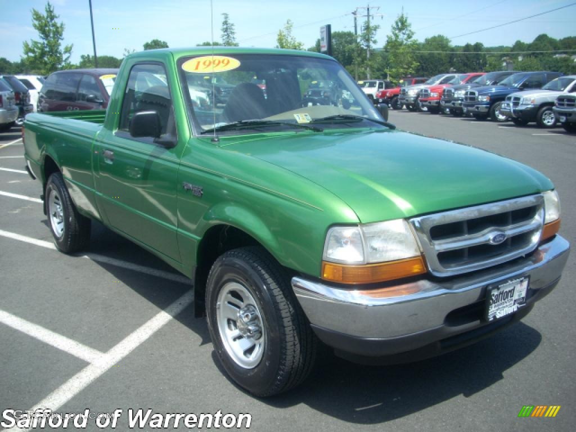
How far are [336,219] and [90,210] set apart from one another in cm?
317

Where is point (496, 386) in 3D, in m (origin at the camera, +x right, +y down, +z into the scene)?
(1.20, 0.98, 3.14)

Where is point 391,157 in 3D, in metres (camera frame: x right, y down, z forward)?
(0.61, -0.35, 3.20)

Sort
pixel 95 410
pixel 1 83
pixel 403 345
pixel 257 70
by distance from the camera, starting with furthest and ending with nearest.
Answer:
pixel 1 83 > pixel 257 70 > pixel 95 410 > pixel 403 345

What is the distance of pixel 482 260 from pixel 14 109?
16.6 m

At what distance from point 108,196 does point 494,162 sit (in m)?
2.96

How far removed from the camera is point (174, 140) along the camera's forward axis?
358cm

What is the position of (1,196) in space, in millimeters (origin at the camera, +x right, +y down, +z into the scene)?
(-4622, -323, 8797)

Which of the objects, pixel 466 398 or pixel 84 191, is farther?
pixel 84 191

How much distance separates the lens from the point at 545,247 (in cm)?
316

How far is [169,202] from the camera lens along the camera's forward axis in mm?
3586

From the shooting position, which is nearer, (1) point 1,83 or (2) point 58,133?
(2) point 58,133

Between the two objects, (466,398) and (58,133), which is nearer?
(466,398)

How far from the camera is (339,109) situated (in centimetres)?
423

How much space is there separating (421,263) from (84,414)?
200cm

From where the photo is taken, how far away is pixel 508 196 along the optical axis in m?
2.89

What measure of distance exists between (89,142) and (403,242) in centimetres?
319

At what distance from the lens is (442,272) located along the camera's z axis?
2619 mm

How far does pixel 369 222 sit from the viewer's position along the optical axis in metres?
2.51

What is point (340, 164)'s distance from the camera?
300 cm

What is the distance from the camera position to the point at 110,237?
6.45 m

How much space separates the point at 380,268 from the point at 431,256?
26 centimetres

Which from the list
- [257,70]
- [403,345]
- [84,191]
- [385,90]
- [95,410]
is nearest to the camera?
[403,345]
